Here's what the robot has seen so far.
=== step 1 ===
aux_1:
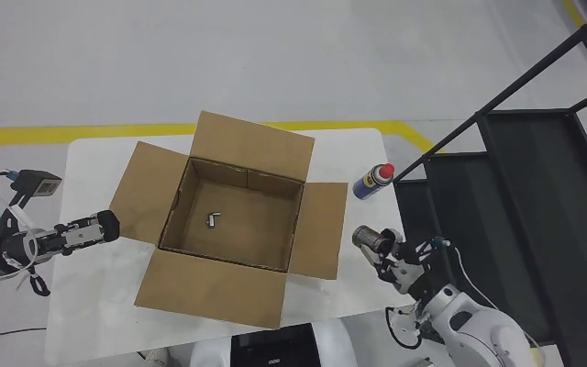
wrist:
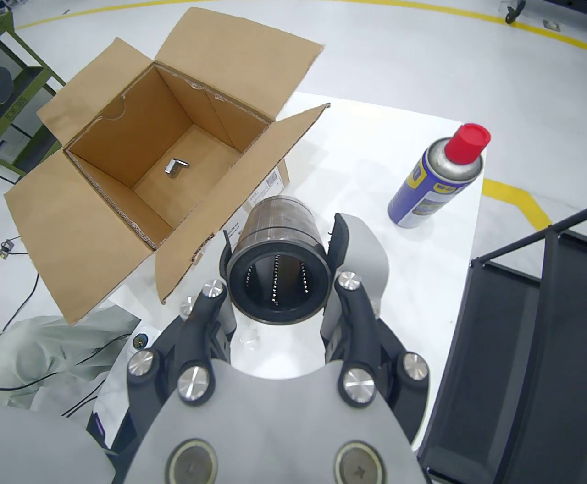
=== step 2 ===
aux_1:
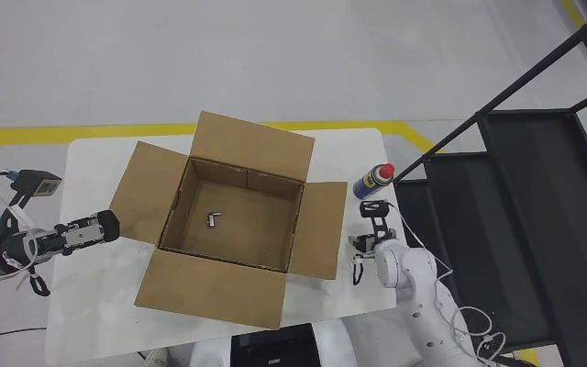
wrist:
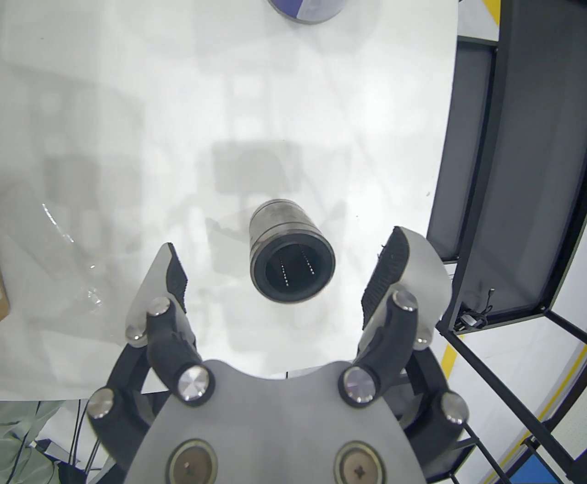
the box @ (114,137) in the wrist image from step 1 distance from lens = 40.6 centimetres
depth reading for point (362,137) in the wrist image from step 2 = 17.3 centimetres
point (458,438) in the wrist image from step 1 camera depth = 65.3 centimetres
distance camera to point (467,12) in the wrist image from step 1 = 150.1 centimetres
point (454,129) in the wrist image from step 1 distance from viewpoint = 42.2 centimetres
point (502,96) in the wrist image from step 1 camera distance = 118.7 centimetres
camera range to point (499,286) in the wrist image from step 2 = 53.4 centimetres
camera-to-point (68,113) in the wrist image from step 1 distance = 36.2 centimetres
